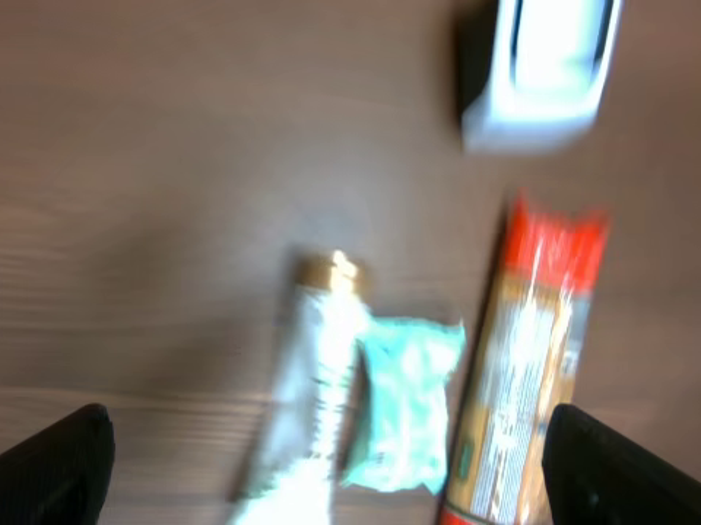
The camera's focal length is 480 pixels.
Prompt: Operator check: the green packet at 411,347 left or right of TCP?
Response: Right.

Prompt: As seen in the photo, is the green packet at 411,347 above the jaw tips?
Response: Yes.

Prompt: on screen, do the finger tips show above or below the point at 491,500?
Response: Above.

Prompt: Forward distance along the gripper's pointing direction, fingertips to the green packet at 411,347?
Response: 8.5 inches.

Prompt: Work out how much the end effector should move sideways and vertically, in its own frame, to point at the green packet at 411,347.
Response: Right by 2.6 inches; down by 5.4 inches.

